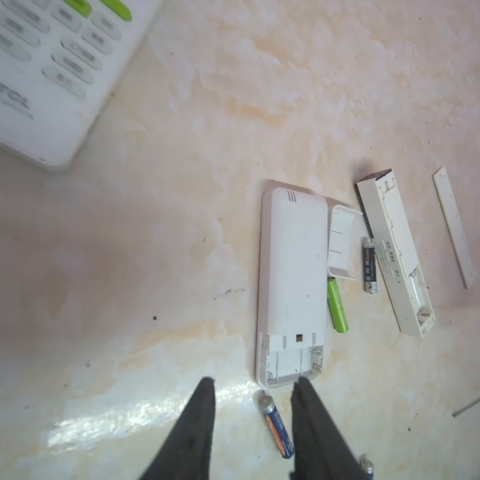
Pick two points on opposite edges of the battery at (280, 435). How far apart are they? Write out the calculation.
True size: about 4.5 cm
Edge pixels: (262, 395), (290, 457)
Size in pixels = sqrt((290 - 262)^2 + (457 - 395)^2) = 68 px
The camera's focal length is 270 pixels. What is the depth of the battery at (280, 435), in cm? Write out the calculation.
Distance = focal length * true size / size in pixels = 270 * 4.5 / 68 = 17.9 cm
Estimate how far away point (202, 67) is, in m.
0.175
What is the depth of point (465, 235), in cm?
35.5
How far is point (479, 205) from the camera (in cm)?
38.0
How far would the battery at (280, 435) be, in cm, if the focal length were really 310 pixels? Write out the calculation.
Distance = focal length * true size / size in pixels = 310 * 4.5 / 68 = 20.5 cm
